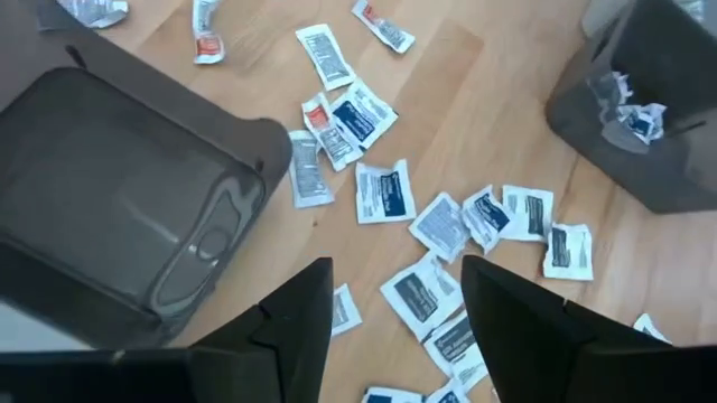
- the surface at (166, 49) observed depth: 27.6 cm.
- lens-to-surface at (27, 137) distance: 23.6 cm.
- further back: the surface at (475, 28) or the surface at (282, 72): The surface at (475, 28).
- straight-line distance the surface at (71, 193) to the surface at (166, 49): 12.6 cm.
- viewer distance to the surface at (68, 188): 23.6 cm.
